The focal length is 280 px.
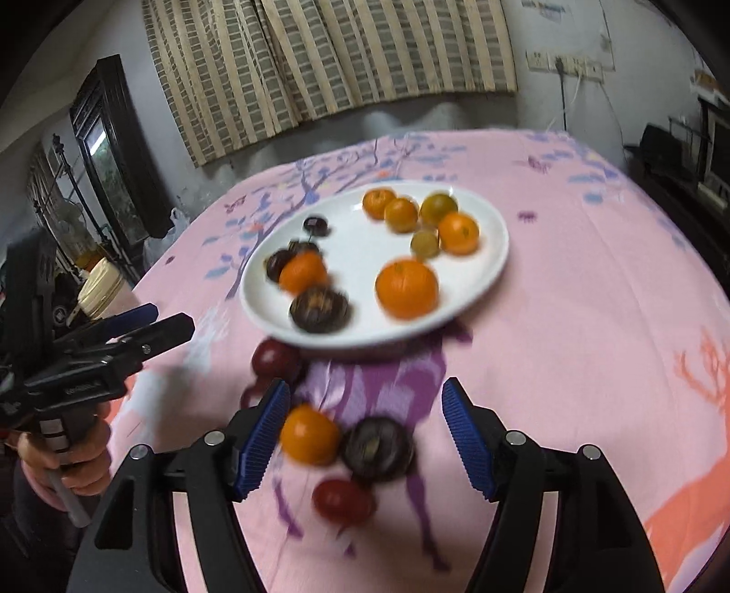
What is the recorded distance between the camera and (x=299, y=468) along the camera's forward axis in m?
0.153

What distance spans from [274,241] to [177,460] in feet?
0.917

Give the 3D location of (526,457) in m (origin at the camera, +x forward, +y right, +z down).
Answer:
(0.063, 0.045, 0.042)

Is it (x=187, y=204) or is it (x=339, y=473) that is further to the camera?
(x=187, y=204)

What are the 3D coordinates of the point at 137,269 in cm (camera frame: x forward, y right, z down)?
(146.3, -160.3, -28.8)

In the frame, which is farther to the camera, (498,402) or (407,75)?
(407,75)

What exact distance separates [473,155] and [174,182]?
158.9 cm

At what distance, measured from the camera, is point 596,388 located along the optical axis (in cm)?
12.8

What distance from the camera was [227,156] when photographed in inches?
42.92

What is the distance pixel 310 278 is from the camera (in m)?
0.231

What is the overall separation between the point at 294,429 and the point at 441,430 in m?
0.084

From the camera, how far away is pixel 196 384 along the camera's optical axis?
0.735 ft

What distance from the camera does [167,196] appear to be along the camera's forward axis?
4.225ft

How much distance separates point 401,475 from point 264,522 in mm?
91

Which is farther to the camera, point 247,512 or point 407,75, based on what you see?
point 407,75

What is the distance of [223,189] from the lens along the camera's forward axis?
45.19 inches

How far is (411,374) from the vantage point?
0.181m

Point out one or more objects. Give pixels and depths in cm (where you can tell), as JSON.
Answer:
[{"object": "red plum", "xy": [275, 361], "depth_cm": 18.2}, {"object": "white plate", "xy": [495, 260], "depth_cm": 19.0}, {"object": "dark passion fruit", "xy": [378, 449], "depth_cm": 13.4}, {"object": "dark cabinet", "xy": [114, 155]}, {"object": "red cherry tomato", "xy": [343, 501], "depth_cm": 11.3}]
